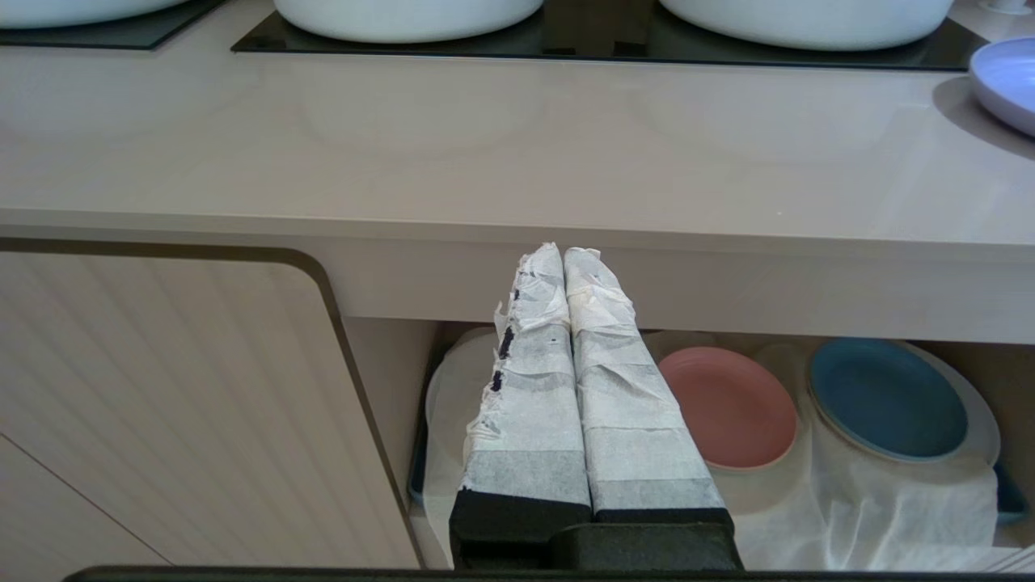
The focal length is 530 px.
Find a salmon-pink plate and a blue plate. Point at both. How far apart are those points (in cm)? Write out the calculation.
Salmon-pink plate: at (734, 398), depth ≈ 74.2 cm
Blue plate: at (885, 397), depth ≈ 73.0 cm
Offset across the image ≈ 20.7 cm
Depth offset = 74.2 − 73.0 = 1.2 cm
Distance = √(offset across the image² + depth offset²) = √(20.7² + 1.2²) = 20.7 cm
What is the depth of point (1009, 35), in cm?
58.8
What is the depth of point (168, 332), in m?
0.418
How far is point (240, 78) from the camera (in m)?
0.488
